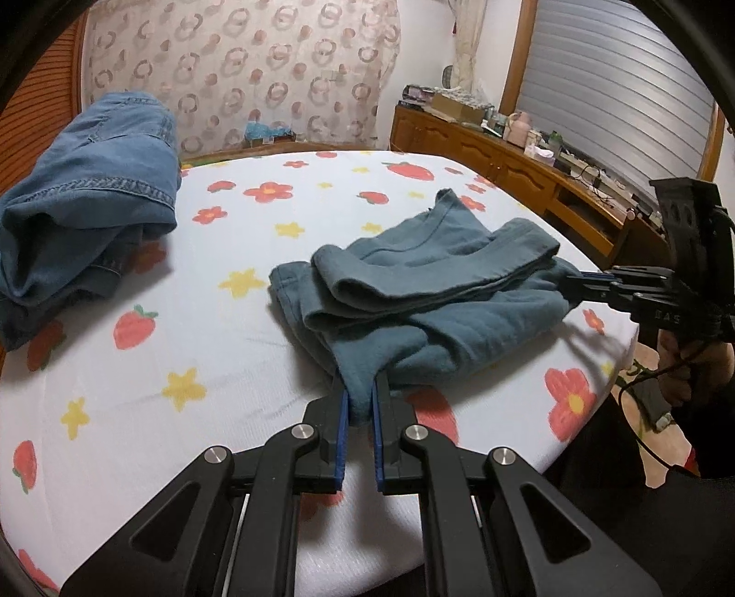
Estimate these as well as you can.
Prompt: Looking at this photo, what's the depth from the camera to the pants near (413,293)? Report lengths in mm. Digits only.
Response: 132

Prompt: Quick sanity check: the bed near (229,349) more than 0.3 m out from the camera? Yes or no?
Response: no

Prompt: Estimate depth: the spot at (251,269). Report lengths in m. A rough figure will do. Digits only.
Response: 0.19

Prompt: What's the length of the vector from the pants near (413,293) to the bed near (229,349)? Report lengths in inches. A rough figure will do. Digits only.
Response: 4

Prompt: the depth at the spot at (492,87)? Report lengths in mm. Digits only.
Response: 1383

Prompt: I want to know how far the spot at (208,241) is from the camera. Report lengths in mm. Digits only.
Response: 201

